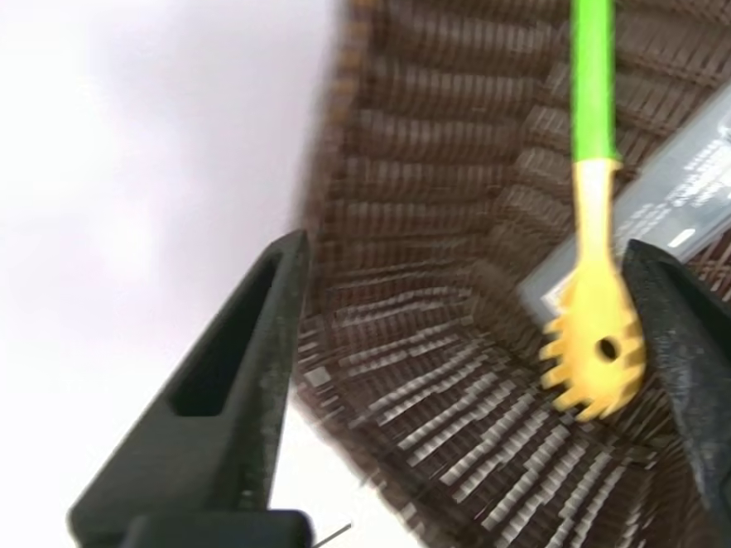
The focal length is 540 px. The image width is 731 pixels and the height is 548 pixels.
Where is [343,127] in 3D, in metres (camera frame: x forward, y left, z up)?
(0.204, 0.008, 0.056)

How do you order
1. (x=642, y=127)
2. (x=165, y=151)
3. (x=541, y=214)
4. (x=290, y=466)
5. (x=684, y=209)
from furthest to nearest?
(x=290, y=466) → (x=541, y=214) → (x=165, y=151) → (x=642, y=127) → (x=684, y=209)

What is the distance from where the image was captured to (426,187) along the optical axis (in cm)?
23.9

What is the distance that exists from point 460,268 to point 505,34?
11.9cm

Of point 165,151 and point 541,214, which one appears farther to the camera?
point 541,214

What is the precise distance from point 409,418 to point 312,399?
0.045 meters

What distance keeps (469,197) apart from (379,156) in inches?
2.29

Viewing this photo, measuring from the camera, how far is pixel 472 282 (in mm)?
286

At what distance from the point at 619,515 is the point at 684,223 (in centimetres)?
11.6

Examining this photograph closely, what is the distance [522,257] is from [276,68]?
143 mm

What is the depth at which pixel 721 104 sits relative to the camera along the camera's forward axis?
0.164m

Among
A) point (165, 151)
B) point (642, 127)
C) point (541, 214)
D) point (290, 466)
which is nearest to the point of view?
point (642, 127)

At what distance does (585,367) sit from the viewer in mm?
200

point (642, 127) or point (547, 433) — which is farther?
point (547, 433)

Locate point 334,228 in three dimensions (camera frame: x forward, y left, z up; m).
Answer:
(0.229, 0.012, 0.019)

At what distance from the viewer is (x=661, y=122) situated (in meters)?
0.198

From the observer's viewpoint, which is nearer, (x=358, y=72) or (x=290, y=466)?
(x=358, y=72)

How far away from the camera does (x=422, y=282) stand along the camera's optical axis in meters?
0.277

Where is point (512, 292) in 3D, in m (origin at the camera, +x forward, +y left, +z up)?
(0.269, -0.076, -0.010)

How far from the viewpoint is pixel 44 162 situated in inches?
8.24

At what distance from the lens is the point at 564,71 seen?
228 millimetres

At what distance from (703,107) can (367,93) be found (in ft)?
0.415

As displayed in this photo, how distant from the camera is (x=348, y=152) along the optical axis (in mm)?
211
